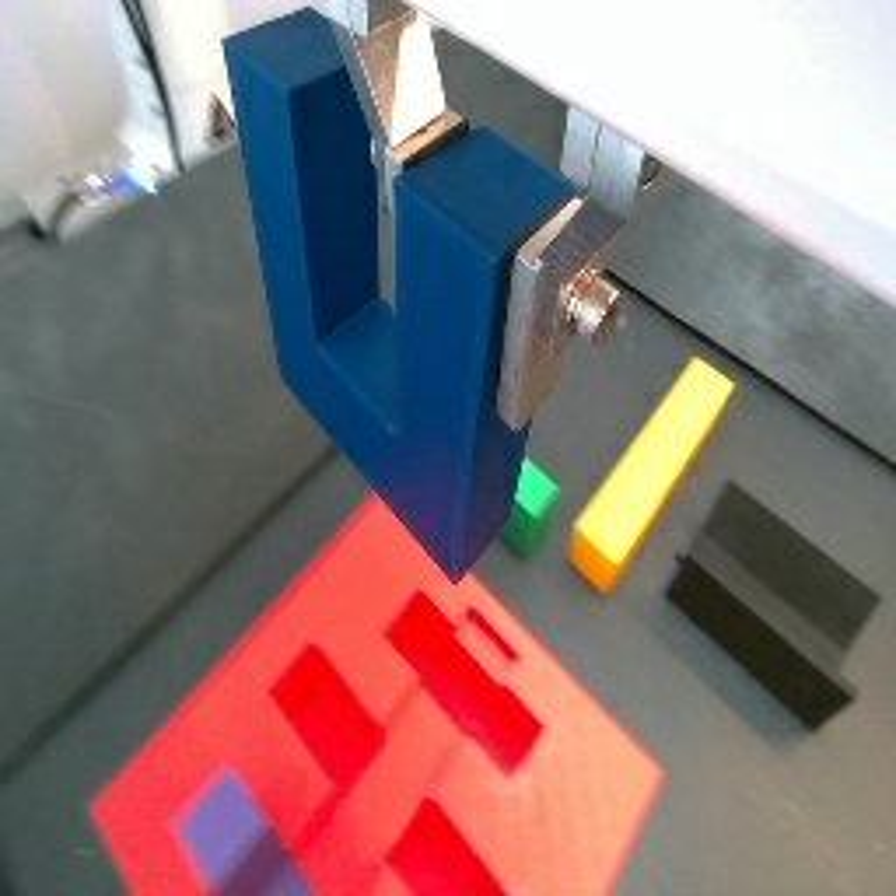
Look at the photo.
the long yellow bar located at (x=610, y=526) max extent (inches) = 8
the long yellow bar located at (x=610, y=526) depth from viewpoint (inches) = 16
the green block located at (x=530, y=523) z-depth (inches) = 17
